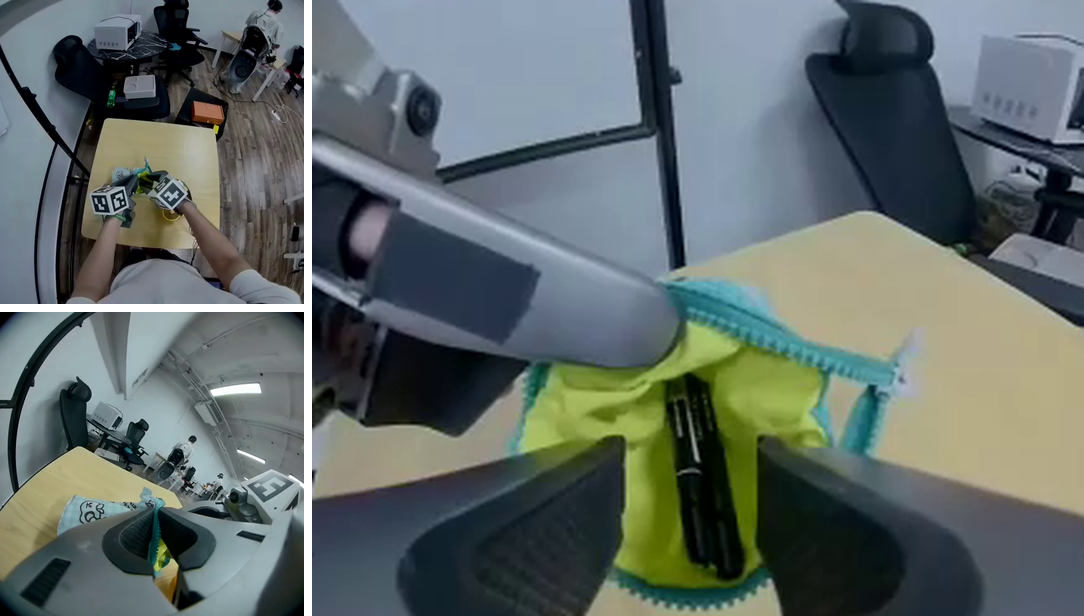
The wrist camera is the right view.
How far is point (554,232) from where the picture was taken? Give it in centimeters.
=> 75.4
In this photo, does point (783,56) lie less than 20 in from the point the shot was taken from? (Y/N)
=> N.
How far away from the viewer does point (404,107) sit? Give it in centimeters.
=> 9.9
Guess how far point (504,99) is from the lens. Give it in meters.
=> 0.350
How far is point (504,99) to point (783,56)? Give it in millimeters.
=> 661
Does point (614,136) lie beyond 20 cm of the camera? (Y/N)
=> Y.
